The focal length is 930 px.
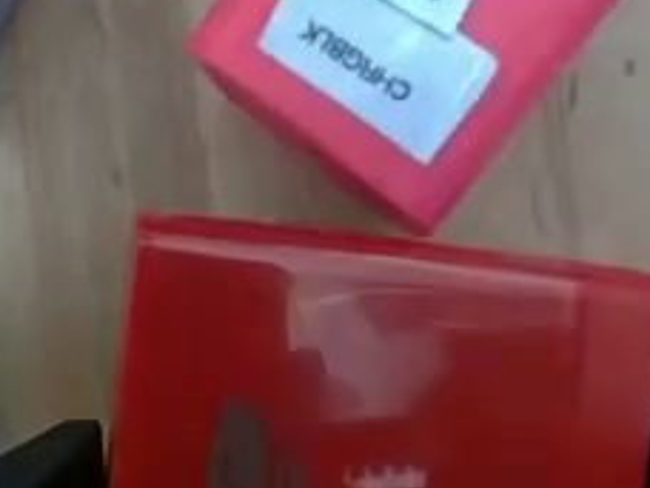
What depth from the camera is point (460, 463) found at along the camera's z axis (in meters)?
0.086

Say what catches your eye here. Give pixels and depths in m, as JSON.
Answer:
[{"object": "red block", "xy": [363, 458], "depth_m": 0.085}]

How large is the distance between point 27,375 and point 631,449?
0.072m

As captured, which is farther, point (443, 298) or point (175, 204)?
point (175, 204)

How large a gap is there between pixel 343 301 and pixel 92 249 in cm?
4.3

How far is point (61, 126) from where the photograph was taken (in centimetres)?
11.5

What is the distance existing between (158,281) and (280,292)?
11 millimetres

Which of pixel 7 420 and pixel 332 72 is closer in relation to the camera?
pixel 332 72

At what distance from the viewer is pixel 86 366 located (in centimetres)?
11.4

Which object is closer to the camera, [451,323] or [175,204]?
[451,323]

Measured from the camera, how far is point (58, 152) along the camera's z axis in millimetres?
115

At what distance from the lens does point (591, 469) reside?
88 millimetres

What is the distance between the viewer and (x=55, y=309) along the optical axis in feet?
0.376

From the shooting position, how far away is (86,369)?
114 millimetres

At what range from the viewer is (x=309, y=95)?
8.0 cm

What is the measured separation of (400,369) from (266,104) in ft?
0.089

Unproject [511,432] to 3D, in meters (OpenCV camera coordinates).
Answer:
(0.017, 0.018, 0.087)

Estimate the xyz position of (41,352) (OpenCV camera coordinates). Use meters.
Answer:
(-0.036, 0.014, 0.115)
